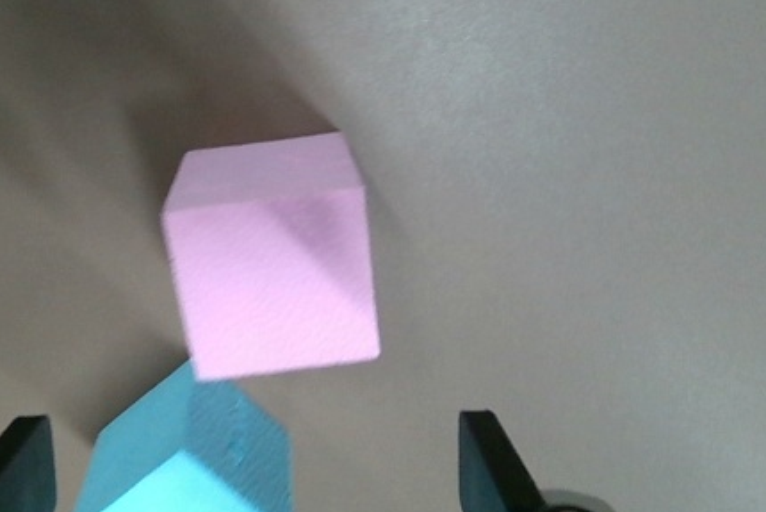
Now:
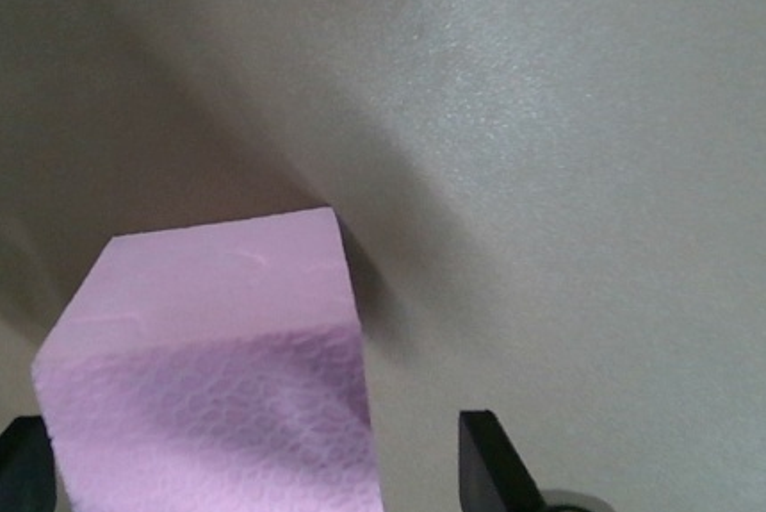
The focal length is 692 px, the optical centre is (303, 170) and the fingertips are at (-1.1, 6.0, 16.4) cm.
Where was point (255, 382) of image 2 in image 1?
[298, 224]
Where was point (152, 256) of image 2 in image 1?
[219, 160]
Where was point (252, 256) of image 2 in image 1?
[289, 158]
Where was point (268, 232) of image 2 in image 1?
[298, 145]
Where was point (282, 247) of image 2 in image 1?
[309, 153]
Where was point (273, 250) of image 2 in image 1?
[303, 155]
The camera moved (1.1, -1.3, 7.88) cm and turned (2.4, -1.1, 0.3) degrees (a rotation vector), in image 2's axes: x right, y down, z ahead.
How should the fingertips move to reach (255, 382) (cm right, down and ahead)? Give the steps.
Match in image 1: (298, 224)
Lens distortion: small
Without the rotation = (298, 224) rotated by (-2.4, 1.1, -0.3) degrees = (312, 253)
Shift in y = 253 - 382 = -129 px
Pixels from centre = 253 - 170 = 83 px
Depth = (focal length * move down - pixels from centre * move ahead) / shift = (692 * (-1.3) - 83 * 7.88) / (-129) = (-899.6 - 654.04) / (-129) = -1553.64 / (-129) = 12.0 cm
Right of the camera = (x - centre x) * depth / focal length = (255 - 303) * 12.0 / 692 = -0.8 cm
Down from the camera = (y - centre y) * depth / focal length = (382 - 170) * 12.0 / 692 = 3.7 cm
Offset = (right, down, depth) - fingertips = (-0.8, 3.7, 12.0) - (-1.1, 6.0, 16.4) = (0.3, -2.3, -4.4) cm
If I closed now, would that point be between the fingertips? no
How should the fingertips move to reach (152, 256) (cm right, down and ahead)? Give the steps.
Match in image 1: (219, 160)
Lens distortion: small
Without the rotation = (219, 160) rotated by (-2.4, 1.1, -0.3) degrees = (232, 189)
Shift in x = 232 - 152 = 80 px
Pixels from centre = 232 - 303 = -71 px
Depth = (focal length * move right - pixels from centre * move ahead) / shift = (692 * 1.1 - (-71) * 7.88) / 80 = (761.2 - (-559.48)) / 80 = 1320.68 / 80 = 16.5 cm
Right of the camera = (x - centre x) * depth / focal length = (152 - 303) * 16.5 / 692 = -3.6 cm
Down from the camera = (y - centre y) * depth / focal length = (256 - 170) * 16.5 / 692 = 2.1 cm
Offset = (right, down, depth) - fingertips = (-3.6, 2.1, 16.5) - (-1.1, 6.0, 16.4) = (-2.5, -3.9, 0.1) cm
If I closed now, would that point be between the fingertips? no
